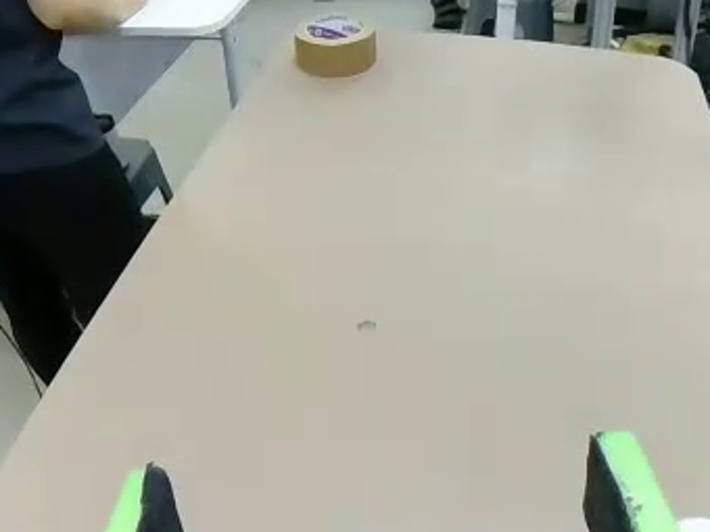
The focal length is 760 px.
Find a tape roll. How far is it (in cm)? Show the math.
Pixel: (335, 44)
Endpoints: (295, 47), (374, 47)
Apparent span = 374 - 295 = 79 px
Real span: about 10.4 cm
Depth = focal length * real span / apparent span = 760 * 10.4 / 79 = 100.1 cm
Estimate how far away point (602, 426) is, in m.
0.538
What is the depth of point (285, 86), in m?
0.956
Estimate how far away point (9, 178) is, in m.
1.034
